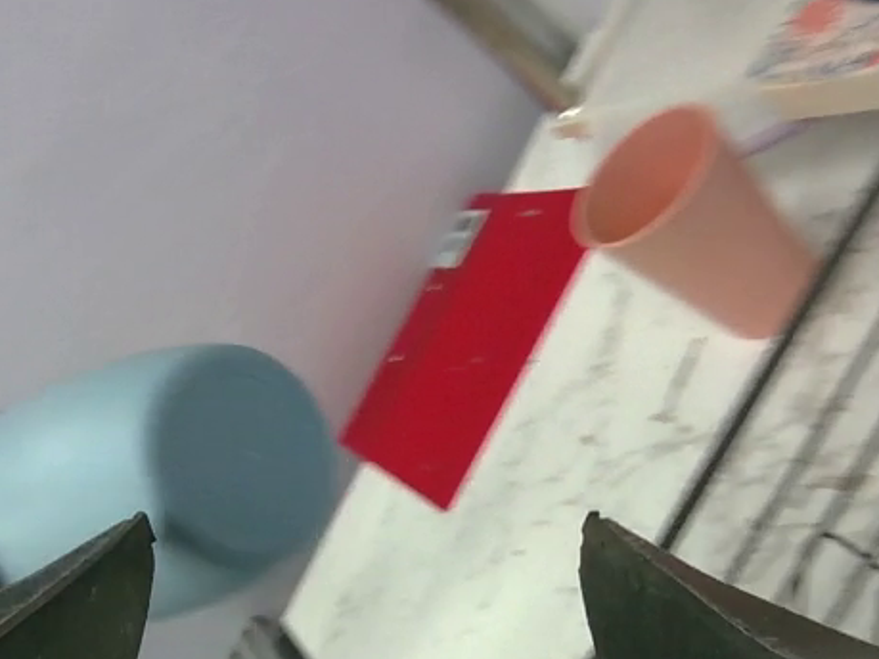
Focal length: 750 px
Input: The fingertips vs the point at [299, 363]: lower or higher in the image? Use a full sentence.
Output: The fingertips are lower in the image.
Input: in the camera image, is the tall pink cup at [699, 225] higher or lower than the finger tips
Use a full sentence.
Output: The tall pink cup at [699, 225] is higher in the camera image.
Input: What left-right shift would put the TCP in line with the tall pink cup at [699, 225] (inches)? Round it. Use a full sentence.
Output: Measured sideways from the fingers, the position of the tall pink cup at [699, 225] is 6in to the right.
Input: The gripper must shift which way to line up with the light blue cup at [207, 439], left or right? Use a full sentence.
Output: To reach the light blue cup at [207, 439], the hand has to go left.
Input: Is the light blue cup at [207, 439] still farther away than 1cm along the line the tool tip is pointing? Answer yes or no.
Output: Yes.
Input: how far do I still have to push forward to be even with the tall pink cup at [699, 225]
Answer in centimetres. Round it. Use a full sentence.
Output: Ignoring sideways offset, the tall pink cup at [699, 225] is ahead of the fingertips along the approach axis by 24cm.
